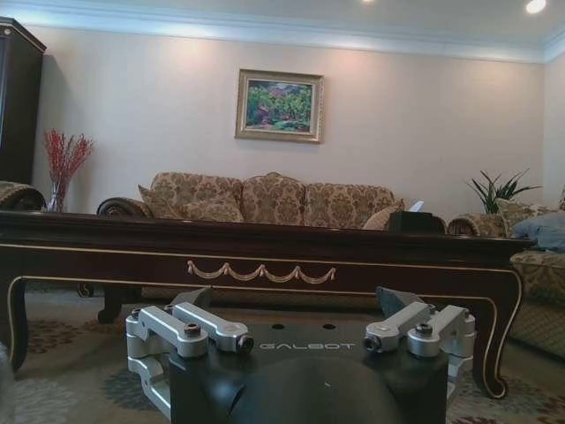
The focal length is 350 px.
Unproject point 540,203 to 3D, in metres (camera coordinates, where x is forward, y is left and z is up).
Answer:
(3.233, -2.477, 0.104)

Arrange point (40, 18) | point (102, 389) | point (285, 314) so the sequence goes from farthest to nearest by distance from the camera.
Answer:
point (40, 18), point (285, 314), point (102, 389)

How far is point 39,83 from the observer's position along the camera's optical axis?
121.36 inches

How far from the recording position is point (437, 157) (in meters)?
3.267

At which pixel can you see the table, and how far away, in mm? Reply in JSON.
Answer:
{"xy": [264, 251], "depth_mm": 1062}

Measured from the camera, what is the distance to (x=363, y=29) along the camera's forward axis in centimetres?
329.4

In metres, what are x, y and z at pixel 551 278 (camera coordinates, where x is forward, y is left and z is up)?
(1.407, -1.122, -0.264)

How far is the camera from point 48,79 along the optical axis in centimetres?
313.4

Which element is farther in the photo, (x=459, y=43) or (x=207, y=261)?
(x=459, y=43)

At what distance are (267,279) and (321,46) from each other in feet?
9.548

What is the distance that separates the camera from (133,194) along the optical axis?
10.032ft

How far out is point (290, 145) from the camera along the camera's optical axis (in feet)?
10.559

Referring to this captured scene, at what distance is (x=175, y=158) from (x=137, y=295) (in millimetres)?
1423

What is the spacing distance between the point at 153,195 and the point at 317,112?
1703mm

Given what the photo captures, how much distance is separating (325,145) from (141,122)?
1.704 m

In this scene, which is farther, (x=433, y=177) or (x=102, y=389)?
(x=433, y=177)

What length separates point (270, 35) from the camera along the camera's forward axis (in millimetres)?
3273

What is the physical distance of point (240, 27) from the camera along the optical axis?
326.2cm
